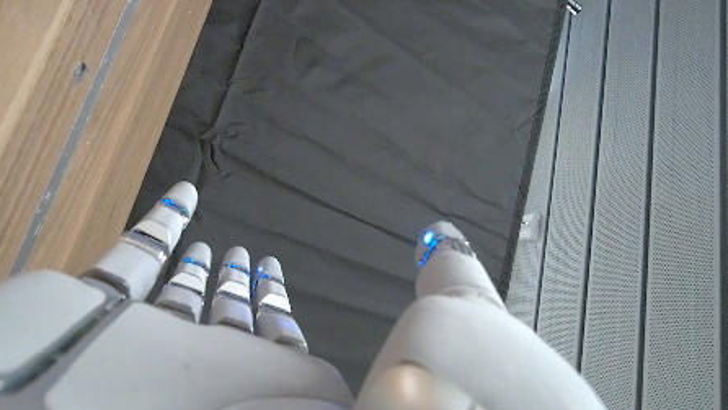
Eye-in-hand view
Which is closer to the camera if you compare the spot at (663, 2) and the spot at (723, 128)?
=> the spot at (723, 128)
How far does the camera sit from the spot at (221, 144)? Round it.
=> The spot at (221, 144) sits about 0.6 meters away.
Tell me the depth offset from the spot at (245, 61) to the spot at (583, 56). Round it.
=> The gap is 1.3 meters.
